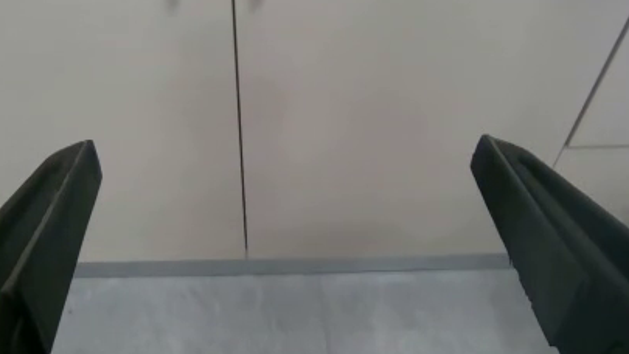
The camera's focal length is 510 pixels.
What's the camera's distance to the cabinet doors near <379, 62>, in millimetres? It's about 568 mm away.
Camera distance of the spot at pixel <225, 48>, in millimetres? Close to 535 mm.
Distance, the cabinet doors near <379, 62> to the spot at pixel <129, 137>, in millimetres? About 313 mm apart.
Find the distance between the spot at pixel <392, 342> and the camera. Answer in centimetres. 84.2 cm.
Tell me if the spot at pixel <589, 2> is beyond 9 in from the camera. yes
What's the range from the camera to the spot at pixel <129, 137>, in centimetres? I'd say 60.6 cm.
